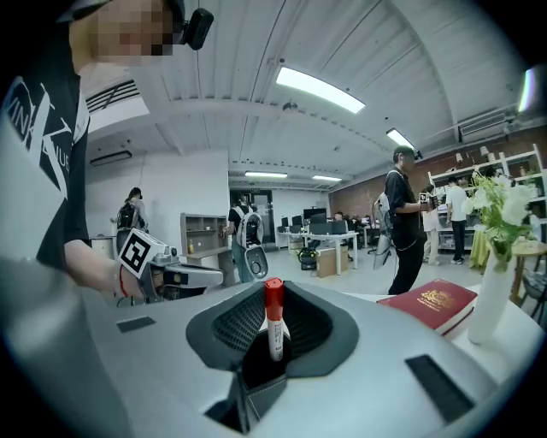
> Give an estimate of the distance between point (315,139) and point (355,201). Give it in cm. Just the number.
297
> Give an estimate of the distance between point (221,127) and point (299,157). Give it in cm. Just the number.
220
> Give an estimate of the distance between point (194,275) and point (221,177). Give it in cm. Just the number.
276
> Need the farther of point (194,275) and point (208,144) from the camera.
point (208,144)
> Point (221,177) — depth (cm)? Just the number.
258
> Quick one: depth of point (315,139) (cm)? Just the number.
259
